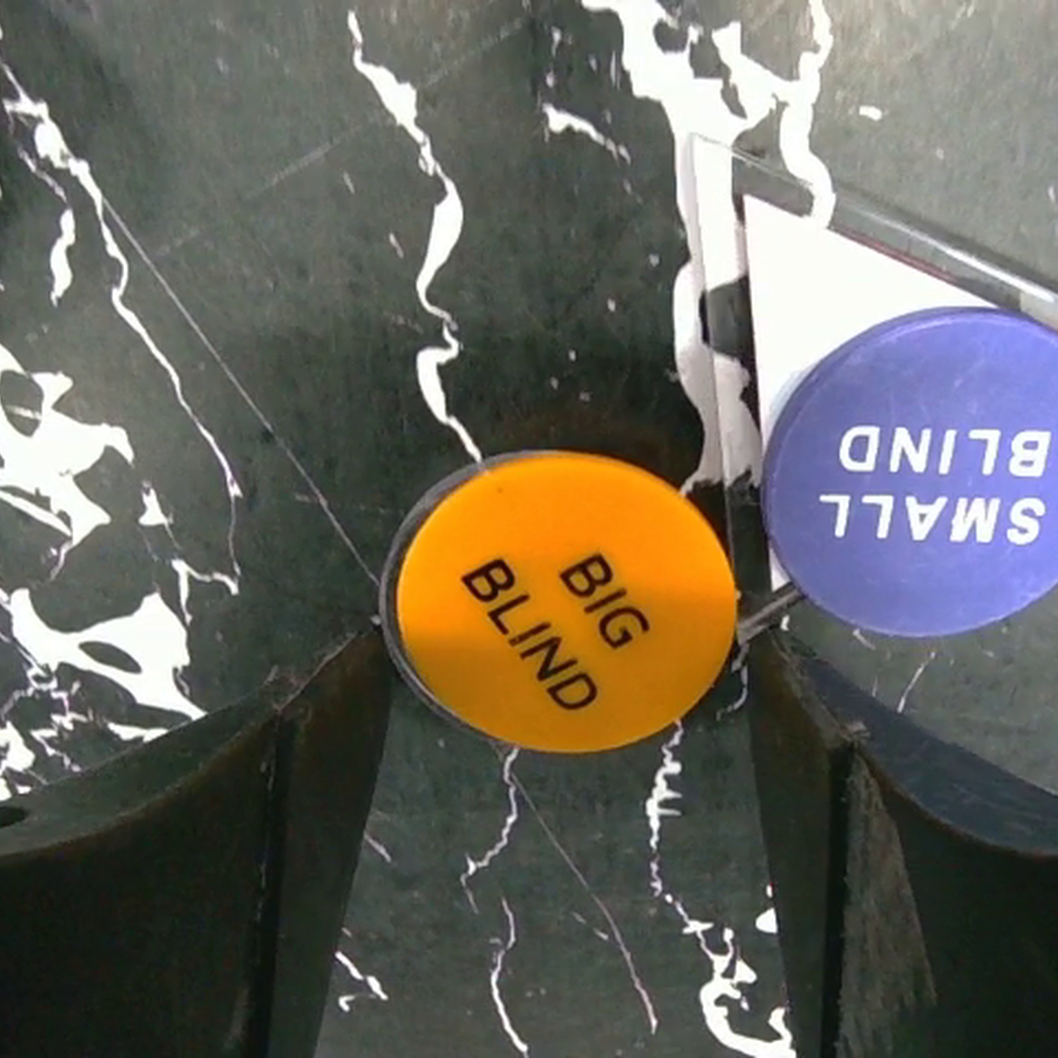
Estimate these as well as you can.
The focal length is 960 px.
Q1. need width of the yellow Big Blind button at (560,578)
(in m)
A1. 0.048 metres

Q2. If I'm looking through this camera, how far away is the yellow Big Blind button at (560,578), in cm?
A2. 13.4 centimetres

